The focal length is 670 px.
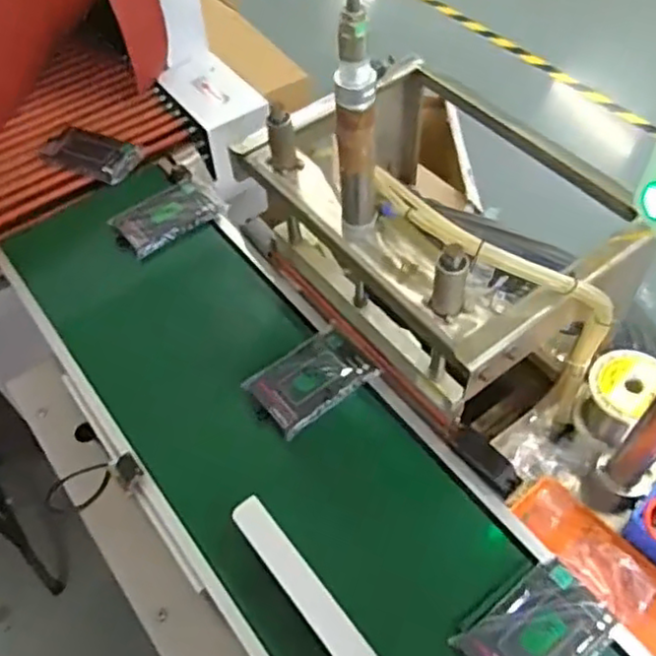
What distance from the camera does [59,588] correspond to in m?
1.429

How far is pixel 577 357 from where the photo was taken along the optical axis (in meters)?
0.759

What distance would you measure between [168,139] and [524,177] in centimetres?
104.0

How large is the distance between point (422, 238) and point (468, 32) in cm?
202.6

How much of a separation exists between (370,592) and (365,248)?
0.343 metres

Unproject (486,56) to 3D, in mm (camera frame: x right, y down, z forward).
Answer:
(569, -976, 2424)

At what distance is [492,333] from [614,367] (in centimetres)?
26.1

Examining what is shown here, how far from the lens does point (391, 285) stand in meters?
0.648

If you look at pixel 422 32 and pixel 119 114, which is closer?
pixel 119 114

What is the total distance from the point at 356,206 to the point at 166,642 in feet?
1.651

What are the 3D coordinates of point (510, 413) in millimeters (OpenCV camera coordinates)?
(233, 109, 860)

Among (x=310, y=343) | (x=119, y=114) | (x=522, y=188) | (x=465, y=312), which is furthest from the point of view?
(x=522, y=188)

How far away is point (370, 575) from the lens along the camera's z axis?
68.4cm

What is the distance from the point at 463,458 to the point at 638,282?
0.635m

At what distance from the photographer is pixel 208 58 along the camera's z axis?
1166 mm

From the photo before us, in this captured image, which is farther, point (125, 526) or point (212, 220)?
point (212, 220)

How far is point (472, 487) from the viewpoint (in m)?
0.729

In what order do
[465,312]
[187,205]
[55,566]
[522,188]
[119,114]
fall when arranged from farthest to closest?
1. [522,188]
2. [55,566]
3. [119,114]
4. [187,205]
5. [465,312]

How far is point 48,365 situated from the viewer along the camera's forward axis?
89.6 centimetres

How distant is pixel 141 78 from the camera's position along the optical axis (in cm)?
111.6

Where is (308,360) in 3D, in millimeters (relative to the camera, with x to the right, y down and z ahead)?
(-23, 40, 807)

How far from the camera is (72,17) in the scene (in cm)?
101.8

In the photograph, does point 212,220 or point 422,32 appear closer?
point 212,220
